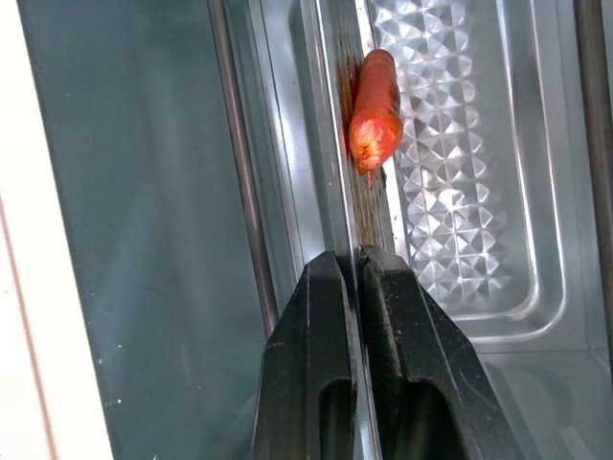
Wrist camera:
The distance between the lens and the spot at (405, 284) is 7.2 cm.
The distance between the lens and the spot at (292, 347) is 6.2 cm.
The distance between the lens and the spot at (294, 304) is 7.0 cm.
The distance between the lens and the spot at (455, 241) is 26.4 cm.
